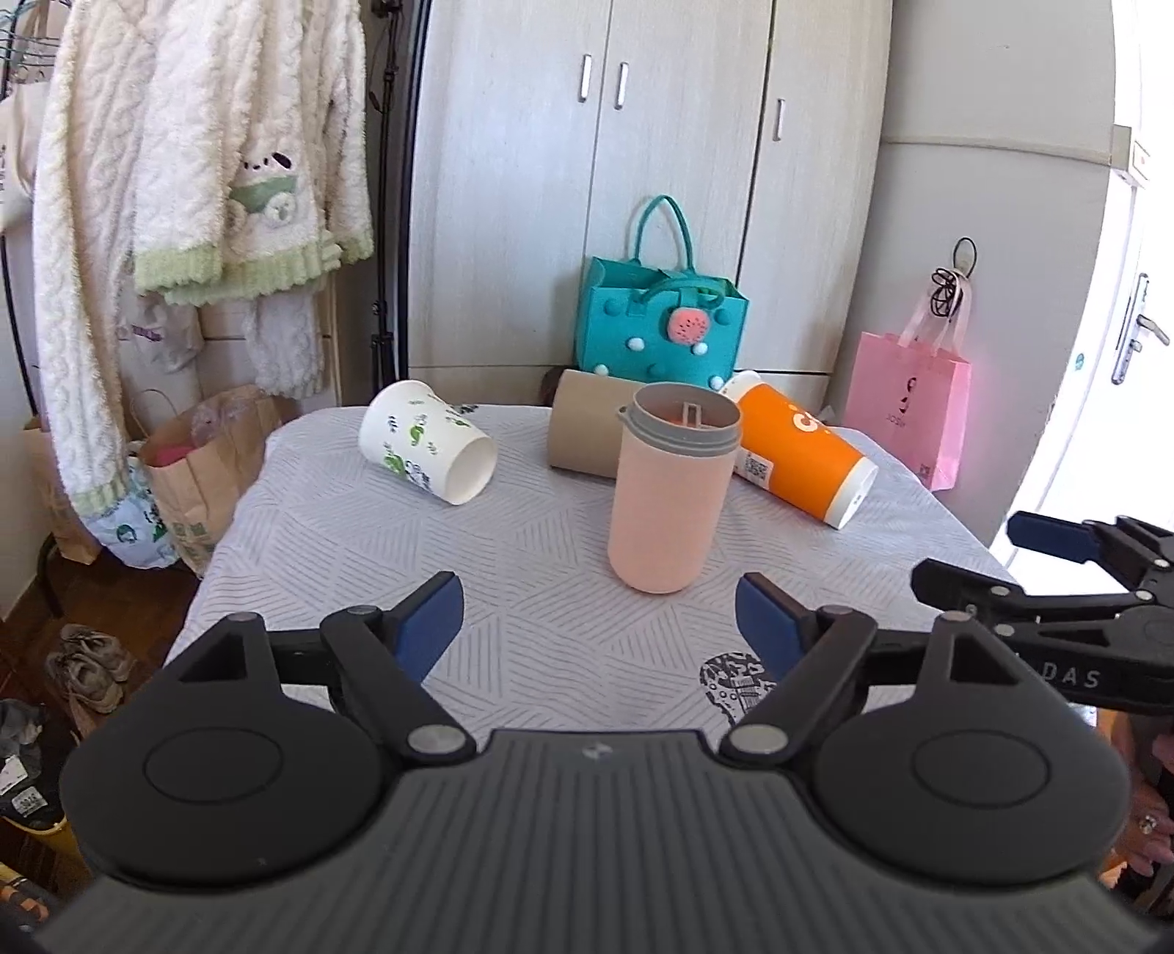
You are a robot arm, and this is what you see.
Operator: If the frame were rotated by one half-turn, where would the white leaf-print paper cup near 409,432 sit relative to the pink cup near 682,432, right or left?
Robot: right
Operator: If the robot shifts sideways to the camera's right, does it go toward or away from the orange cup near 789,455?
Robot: toward
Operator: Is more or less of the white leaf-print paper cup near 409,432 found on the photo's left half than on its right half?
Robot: more
